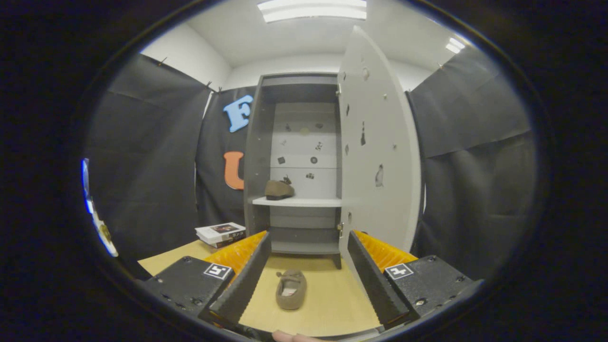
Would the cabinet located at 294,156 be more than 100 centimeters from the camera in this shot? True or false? false
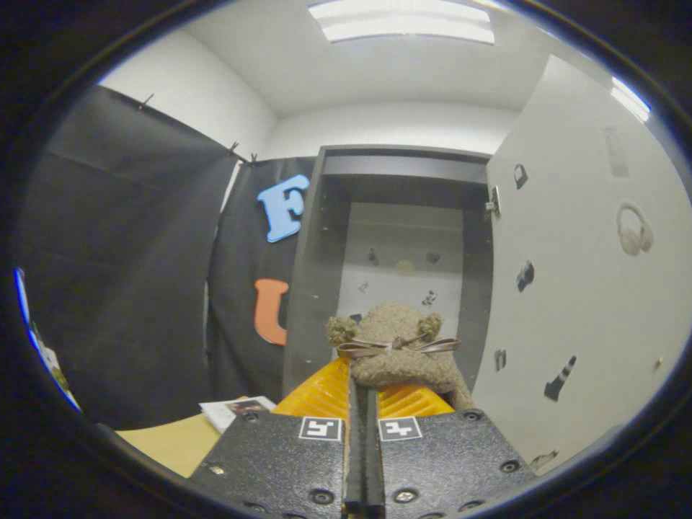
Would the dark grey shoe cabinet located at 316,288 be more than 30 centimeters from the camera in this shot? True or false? true
